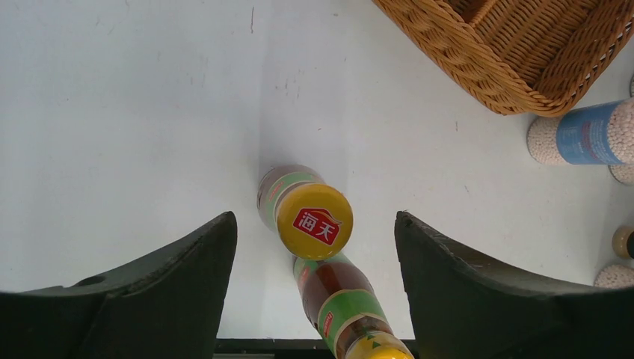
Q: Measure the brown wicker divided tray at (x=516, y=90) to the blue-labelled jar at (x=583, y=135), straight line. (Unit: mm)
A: 80 millimetres
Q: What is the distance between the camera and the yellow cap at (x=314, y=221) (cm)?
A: 13 centimetres
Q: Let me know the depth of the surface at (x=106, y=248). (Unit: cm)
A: 30 centimetres
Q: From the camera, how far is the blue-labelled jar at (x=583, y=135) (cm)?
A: 30 centimetres
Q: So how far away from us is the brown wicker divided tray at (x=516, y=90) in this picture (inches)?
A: 12 inches
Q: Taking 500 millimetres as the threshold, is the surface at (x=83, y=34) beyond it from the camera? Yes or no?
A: no
